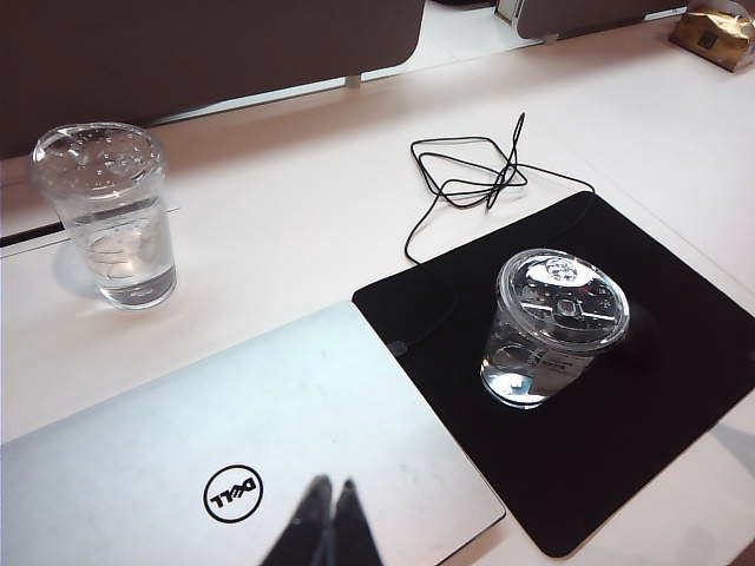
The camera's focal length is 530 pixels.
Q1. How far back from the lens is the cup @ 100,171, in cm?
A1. Roughly 39.6 cm.

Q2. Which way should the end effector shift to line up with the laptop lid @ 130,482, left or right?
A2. Left!

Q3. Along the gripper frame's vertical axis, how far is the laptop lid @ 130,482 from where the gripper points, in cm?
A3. For the arm to point straight at the laptop lid @ 130,482, its up/down shift in the end effector's frame is 22.6 cm down.

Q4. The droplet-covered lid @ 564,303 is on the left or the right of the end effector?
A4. Right, I think.

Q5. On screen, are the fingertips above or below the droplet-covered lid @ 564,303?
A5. The fingertips appear below the droplet-covered lid @ 564,303 in the 2D image.

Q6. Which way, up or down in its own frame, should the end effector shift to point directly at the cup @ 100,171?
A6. In the end effector's frame, pointing straight at the cup @ 100,171 requires the gripper to move down.

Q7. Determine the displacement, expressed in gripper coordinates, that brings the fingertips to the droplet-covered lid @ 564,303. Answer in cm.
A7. Move 13.6 cm right, 12.3 cm down and 27.3 cm forward.

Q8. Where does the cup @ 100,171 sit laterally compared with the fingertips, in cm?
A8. Should be 20.4 cm left.

